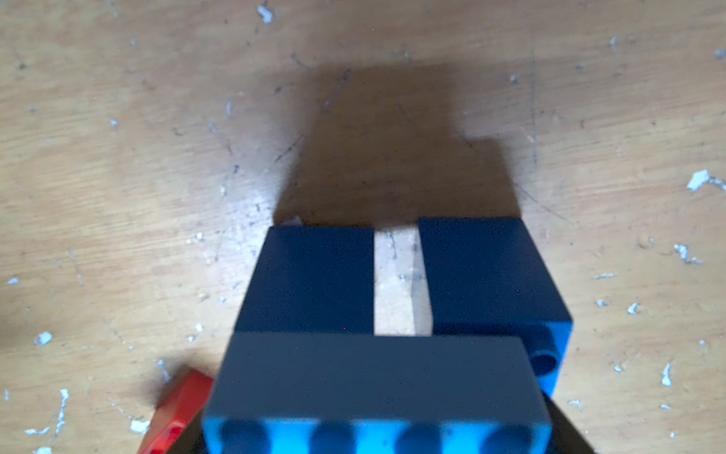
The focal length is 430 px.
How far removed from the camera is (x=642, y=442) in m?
0.186

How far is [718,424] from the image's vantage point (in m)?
0.180

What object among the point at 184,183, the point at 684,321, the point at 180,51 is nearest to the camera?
the point at 180,51

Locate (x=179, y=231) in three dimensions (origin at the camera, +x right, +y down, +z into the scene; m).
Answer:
(-0.055, 0.001, 0.131)

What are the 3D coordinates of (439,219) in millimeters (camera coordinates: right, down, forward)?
(22, -3, 127)

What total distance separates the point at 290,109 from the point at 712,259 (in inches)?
5.30

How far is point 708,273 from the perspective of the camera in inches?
5.45

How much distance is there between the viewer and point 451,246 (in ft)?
0.384

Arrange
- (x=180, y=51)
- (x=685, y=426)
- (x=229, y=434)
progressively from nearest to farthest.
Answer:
(x=229, y=434) < (x=180, y=51) < (x=685, y=426)

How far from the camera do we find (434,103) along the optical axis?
0.356ft

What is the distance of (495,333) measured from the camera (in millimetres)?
99

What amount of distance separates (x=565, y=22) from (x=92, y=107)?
0.120 m

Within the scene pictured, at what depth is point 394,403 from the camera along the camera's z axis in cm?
8.0

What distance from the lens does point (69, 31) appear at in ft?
0.325

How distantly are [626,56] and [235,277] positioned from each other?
0.407 feet

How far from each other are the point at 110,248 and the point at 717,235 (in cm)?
18.5

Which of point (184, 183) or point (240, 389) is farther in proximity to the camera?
point (184, 183)

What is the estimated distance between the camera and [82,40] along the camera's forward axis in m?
0.100

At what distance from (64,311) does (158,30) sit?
10.1cm

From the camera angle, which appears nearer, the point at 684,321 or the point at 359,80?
the point at 359,80

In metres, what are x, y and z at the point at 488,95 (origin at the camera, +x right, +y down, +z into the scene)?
(0.032, -0.032, 0.107)
